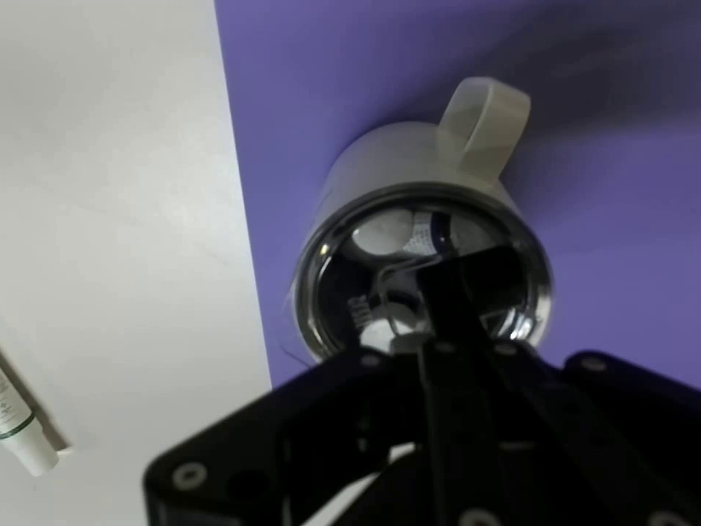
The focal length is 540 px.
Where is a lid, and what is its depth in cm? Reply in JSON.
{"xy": [415, 225], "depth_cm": 17.5}
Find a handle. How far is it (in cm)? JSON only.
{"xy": [483, 119], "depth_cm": 16.4}
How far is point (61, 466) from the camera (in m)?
0.363
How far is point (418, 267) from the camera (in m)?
0.177
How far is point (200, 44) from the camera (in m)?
0.238
